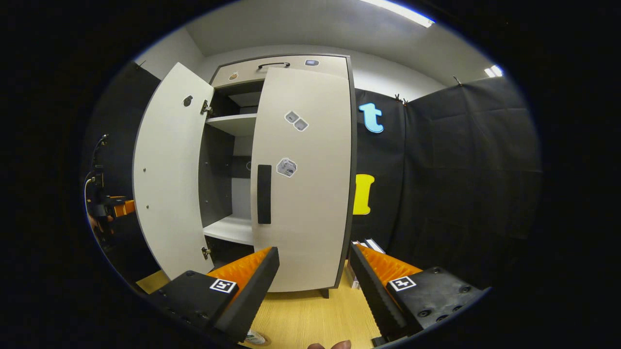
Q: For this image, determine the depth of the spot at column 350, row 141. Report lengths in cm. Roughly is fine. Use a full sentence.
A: Along the camera's viewing axis, the spot at column 350, row 141 is 40 cm out.
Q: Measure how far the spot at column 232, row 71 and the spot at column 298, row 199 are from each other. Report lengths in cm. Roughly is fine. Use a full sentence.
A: distance from the spot at column 232, row 71 to the spot at column 298, row 199 is roughly 58 cm
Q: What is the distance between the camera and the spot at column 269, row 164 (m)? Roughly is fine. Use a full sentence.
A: The spot at column 269, row 164 has a depth from the camera of 0.37 m.
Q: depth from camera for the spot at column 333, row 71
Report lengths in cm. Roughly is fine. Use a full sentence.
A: The camera is separated from the spot at column 333, row 71 by 41 cm.
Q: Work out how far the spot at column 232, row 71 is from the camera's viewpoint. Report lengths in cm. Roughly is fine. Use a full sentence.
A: The distance between the lens and the spot at column 232, row 71 is 39 cm.
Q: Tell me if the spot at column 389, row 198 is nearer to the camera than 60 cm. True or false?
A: False.
